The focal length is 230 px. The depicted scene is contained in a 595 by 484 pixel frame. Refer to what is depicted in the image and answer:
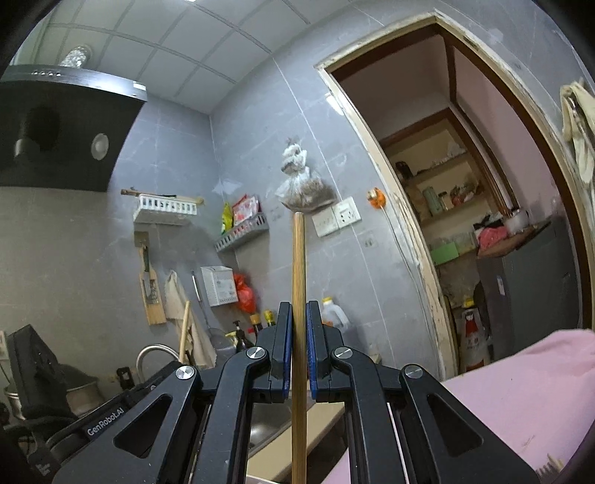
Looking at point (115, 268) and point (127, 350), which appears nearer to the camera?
point (127, 350)

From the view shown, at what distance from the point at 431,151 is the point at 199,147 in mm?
1909

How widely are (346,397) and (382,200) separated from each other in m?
0.712

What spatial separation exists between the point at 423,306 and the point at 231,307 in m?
0.761

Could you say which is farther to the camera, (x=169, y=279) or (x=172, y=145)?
(x=172, y=145)

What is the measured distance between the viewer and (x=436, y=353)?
0.585 metres

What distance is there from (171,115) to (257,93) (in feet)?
1.720

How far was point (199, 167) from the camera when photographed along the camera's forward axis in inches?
43.21

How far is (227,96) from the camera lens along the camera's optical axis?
3.932 feet

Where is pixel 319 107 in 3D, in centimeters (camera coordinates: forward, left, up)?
(83.3, -10.3, 59.5)

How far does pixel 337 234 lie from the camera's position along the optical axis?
2.606ft

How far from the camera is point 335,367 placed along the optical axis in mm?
76

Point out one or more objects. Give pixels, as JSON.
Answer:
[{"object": "darker chopstick", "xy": [298, 268]}]

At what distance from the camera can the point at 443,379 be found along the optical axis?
1.823ft

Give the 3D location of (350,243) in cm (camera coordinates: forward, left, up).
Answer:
(76.7, -18.7, 1.7)

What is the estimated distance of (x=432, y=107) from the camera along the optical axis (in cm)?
151.9

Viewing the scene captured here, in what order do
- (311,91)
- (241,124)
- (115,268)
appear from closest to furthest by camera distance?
(115,268) < (311,91) < (241,124)

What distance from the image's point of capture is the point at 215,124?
49.26 inches
